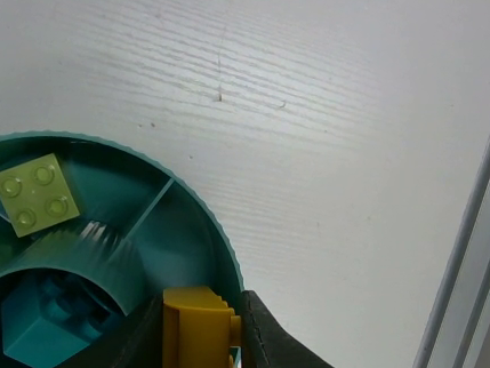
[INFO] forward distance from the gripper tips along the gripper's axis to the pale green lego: 2.9 inches
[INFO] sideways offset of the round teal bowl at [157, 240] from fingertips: Left: 1.0 inches
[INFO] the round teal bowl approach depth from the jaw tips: 2.3 inches
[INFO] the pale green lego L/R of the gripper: Left
